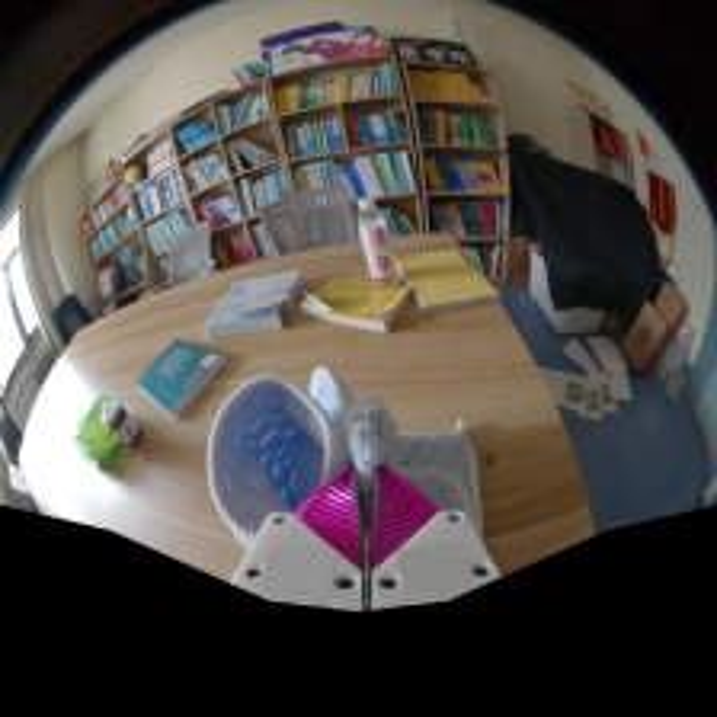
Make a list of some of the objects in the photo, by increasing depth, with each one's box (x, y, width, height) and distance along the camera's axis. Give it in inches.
- teal book: [138, 339, 89, 80], 20.5 in
- white bottle: [358, 198, 42, 87], 21.5 in
- yellow book: [301, 278, 109, 55], 22.4 in
- yellow book: [397, 250, 102, 64], 24.2 in
- light blue book: [205, 269, 99, 70], 24.6 in
- gray plastic chair: [259, 186, 99, 67], 51.1 in
- cardboard box: [528, 246, 77, 87], 51.2 in
- yellow book: [426, 157, 19, 35], 60.3 in
- wooden bookshelf: [269, 54, 154, 176], 66.0 in
- gray plastic chair: [166, 221, 48, 64], 70.6 in

